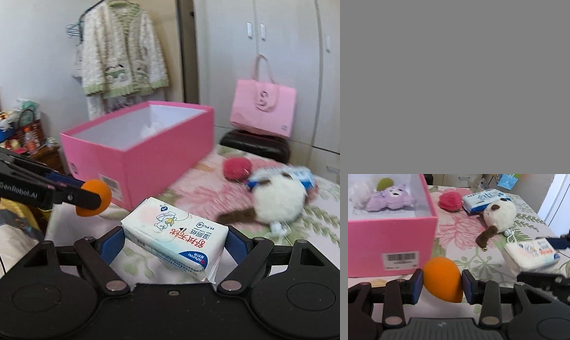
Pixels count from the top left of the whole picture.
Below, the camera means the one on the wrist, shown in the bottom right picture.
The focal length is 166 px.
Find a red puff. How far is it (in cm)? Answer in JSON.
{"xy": [450, 200], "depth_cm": 38.4}
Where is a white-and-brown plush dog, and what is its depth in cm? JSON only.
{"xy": [500, 217], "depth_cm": 33.9}
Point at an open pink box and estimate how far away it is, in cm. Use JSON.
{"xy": [361, 244], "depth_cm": 18.2}
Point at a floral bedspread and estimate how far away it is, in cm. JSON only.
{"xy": [457, 235], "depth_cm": 34.1}
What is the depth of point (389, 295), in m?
0.085
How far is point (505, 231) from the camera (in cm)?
35.9
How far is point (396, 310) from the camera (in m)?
0.070
